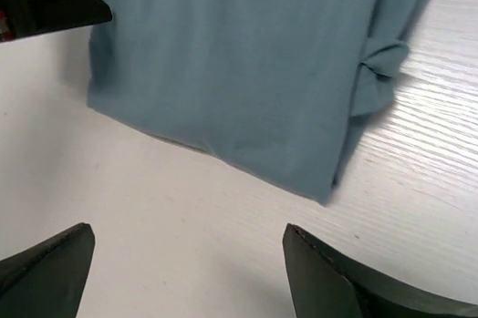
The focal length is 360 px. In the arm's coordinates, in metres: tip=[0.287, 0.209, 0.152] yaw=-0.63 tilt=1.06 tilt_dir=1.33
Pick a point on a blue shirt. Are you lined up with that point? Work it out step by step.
Blue shirt: pixel (248, 70)
Going straight down, the gripper lands at: (296, 224)
Gap right in the picture ≈ -0.034 m
Gap up in the picture ≈ 0.120 m
Picture right, in the arm's axes = (cos(yaw), sin(yaw)) = (cos(-0.63), sin(-0.63)) = (0.808, -0.589)
Picture up, in the arm's axes = (-sin(yaw), cos(yaw)) = (0.589, 0.808)
Move = gap right * picture right + gap up * picture up = -0.034 * (0.808, -0.589) + 0.120 * (0.589, 0.808) = (0.043, 0.117) m
Goal = tip + move = (0.287, 0.209) + (0.043, 0.117) = (0.330, 0.326) m
Length of the move = sqrt(0.043^2 + 0.117^2) = 0.125 m
Lined up (within 0.02 m)? 0.125 >= 0.02, so no
